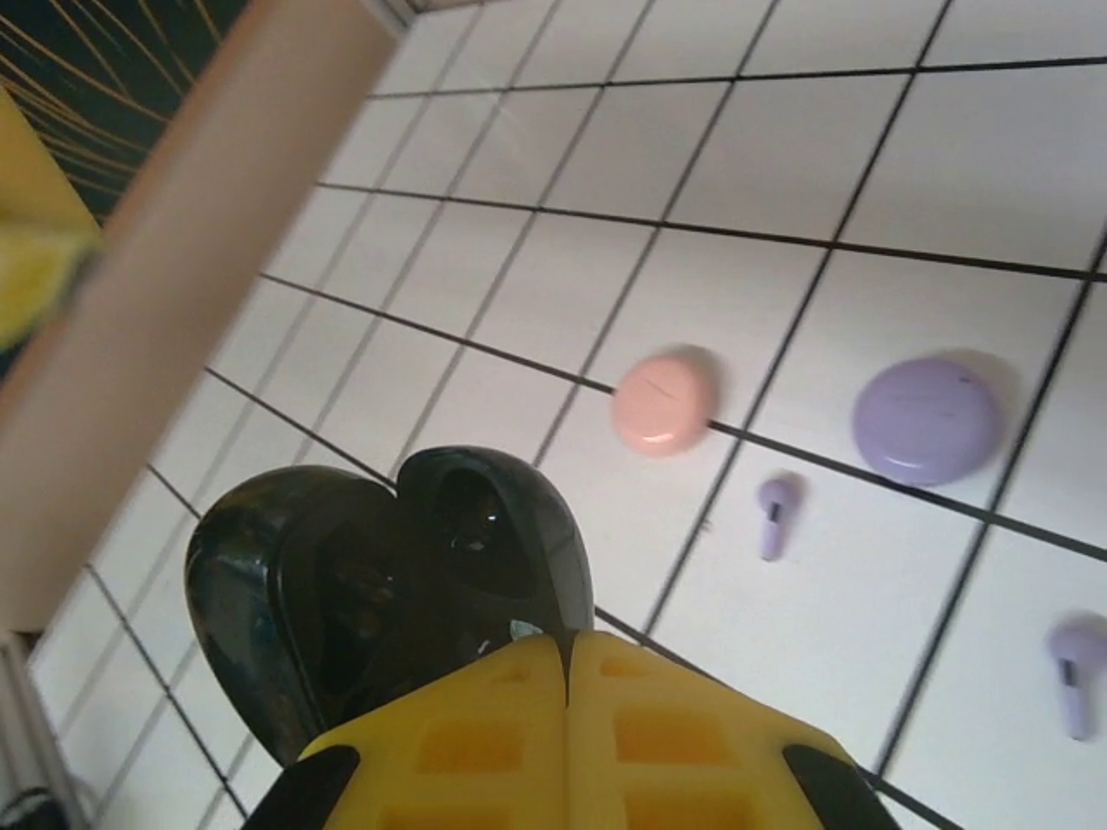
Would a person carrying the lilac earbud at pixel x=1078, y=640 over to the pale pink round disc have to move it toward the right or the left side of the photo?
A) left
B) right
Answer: A
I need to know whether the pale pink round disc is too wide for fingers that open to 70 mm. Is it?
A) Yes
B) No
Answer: B
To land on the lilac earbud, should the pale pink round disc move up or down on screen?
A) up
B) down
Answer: B
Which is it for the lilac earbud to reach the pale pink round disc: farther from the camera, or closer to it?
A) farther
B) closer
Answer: A
